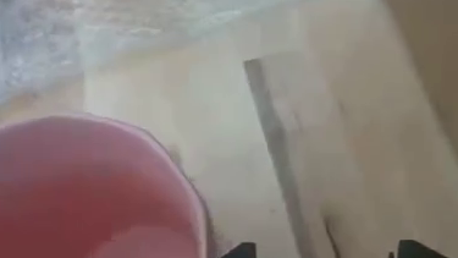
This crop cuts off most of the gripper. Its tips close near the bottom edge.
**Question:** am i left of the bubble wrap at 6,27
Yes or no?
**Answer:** no

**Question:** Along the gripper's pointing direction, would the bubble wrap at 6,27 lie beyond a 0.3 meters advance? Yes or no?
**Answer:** no

